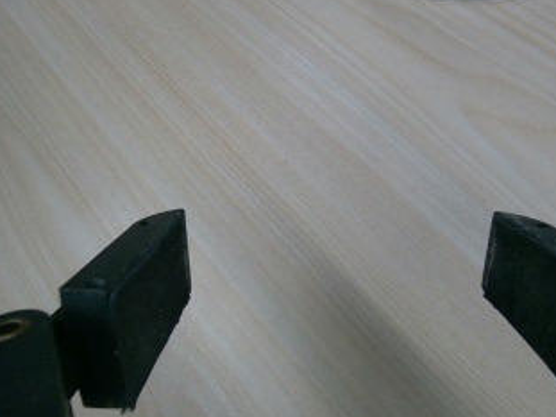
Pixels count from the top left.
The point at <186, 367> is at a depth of 16.0 cm.
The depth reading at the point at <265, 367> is 15.5 cm.
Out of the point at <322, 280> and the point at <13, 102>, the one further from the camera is the point at <13, 102>.
